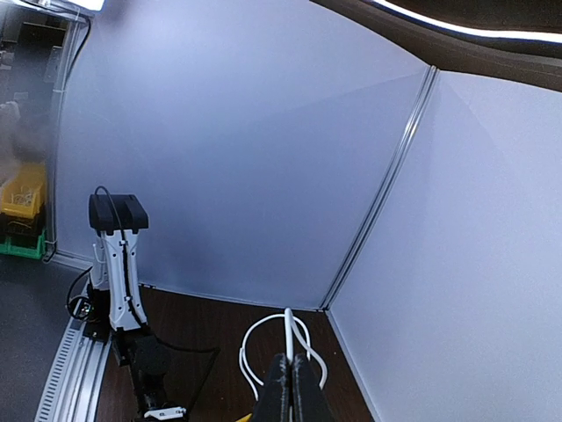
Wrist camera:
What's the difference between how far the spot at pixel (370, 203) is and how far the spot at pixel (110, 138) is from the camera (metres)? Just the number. 0.284
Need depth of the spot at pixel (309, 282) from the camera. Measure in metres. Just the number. 1.066
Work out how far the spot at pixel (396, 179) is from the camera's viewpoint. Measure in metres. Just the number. 0.913
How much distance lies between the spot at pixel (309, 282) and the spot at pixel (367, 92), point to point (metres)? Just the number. 0.679
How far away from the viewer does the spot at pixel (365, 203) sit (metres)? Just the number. 0.969
